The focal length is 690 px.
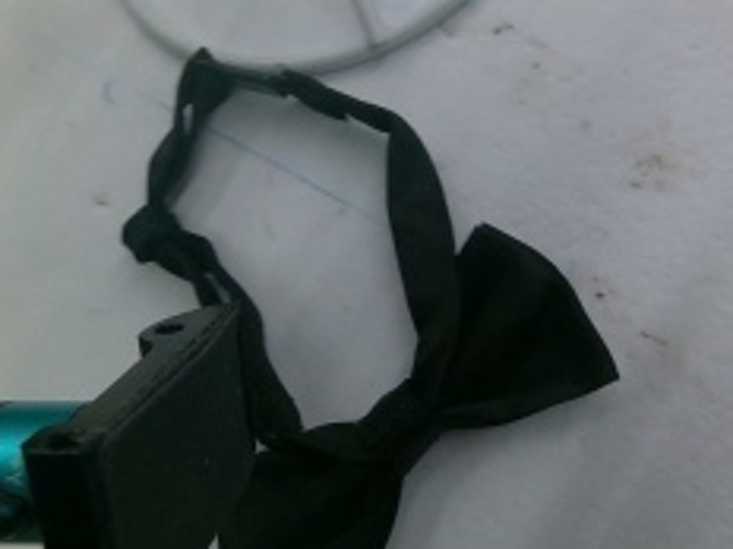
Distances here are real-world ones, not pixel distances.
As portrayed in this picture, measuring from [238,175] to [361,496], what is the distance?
3.70 inches

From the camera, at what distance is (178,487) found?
0.262 feet

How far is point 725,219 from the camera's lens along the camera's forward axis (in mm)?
151

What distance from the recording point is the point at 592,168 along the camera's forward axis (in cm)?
16.4

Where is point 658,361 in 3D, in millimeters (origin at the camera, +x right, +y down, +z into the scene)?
(66, 20, 148)

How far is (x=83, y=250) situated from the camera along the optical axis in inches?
8.00

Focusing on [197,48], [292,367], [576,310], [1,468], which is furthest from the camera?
[197,48]

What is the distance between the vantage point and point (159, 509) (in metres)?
0.076

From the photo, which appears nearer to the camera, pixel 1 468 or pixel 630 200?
pixel 1 468

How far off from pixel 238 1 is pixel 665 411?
0.163m

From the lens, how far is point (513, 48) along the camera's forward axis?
0.178 meters

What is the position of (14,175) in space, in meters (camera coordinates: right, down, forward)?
(-0.102, -0.029, 0.217)

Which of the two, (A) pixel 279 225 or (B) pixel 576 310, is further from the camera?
(A) pixel 279 225

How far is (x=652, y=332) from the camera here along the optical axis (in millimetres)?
150

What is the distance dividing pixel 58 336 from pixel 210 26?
97mm

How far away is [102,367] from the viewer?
7.57 inches

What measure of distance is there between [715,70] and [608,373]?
8.1 cm

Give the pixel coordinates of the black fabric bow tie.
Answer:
(418, 436)
